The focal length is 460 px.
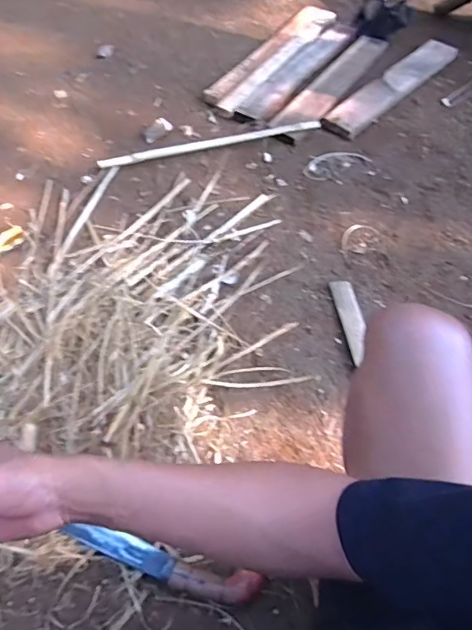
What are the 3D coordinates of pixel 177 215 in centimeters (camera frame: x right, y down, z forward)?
(-14.5, -24.8, 113.0)

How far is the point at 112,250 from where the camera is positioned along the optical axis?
1039mm

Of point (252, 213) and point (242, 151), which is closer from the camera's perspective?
point (252, 213)

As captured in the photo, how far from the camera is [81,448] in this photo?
2.477ft

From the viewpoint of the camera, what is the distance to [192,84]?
1435mm

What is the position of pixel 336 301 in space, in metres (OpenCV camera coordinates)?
(0.217, -0.030, 1.005)

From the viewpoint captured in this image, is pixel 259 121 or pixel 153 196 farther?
pixel 259 121

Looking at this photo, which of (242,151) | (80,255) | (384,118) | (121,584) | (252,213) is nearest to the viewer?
(121,584)

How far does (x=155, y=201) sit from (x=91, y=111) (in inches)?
17.45

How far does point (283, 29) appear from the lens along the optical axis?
1.725m

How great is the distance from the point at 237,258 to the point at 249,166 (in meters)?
0.346

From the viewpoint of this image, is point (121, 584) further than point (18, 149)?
No

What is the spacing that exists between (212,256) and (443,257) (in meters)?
0.549

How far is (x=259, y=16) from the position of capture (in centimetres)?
176.3

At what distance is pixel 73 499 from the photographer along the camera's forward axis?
1.159 feet

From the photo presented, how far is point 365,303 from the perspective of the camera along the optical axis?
1.023 meters

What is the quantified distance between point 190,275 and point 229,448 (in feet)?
1.255

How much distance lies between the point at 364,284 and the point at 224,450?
50.1 centimetres

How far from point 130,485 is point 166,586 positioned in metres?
0.413

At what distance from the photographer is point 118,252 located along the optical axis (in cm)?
103.3

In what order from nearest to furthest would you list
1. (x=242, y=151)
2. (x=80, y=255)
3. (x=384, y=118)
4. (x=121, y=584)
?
(x=121, y=584), (x=80, y=255), (x=242, y=151), (x=384, y=118)

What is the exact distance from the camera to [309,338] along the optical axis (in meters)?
0.957

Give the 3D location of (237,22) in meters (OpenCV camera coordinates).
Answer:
(0.004, -1.138, 1.730)
